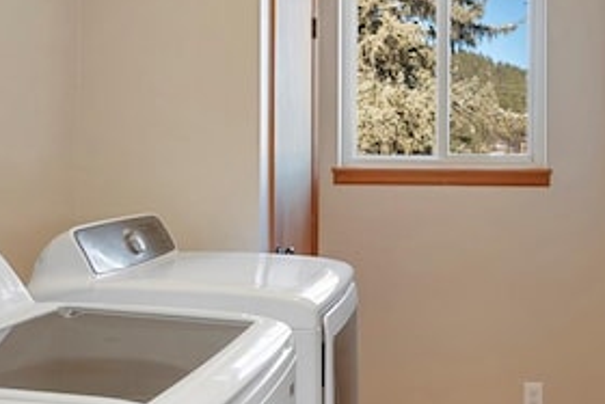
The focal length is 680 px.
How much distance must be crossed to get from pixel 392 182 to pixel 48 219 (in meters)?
1.38

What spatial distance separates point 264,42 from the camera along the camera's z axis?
211 cm

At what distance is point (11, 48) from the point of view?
186 cm

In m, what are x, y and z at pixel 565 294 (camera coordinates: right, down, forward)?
(1.09, 0.38, 2.75)

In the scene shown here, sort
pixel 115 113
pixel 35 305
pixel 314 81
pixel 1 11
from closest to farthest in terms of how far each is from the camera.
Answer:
pixel 35 305, pixel 1 11, pixel 115 113, pixel 314 81

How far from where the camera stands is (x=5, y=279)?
4.47ft

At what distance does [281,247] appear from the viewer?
2.33 m

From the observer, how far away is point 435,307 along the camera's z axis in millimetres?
2867

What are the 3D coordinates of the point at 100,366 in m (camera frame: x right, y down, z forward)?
(-0.33, 0.27, 1.18)

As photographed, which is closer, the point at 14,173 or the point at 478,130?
the point at 14,173

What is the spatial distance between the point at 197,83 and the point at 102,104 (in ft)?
1.03

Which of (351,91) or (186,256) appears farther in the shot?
(351,91)

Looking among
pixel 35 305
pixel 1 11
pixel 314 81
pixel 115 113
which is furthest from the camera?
pixel 314 81

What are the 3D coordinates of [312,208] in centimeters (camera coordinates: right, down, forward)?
(5, 2, 282)

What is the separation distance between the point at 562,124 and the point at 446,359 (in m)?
1.10

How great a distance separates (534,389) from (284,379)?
1982mm

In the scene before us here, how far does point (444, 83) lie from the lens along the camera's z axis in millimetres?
2881

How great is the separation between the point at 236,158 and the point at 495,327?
1.41 m

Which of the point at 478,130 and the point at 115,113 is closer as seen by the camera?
the point at 115,113

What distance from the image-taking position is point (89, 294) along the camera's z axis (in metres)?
1.58

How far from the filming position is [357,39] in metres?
2.95

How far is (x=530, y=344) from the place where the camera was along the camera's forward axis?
280 cm

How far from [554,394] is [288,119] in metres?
1.59
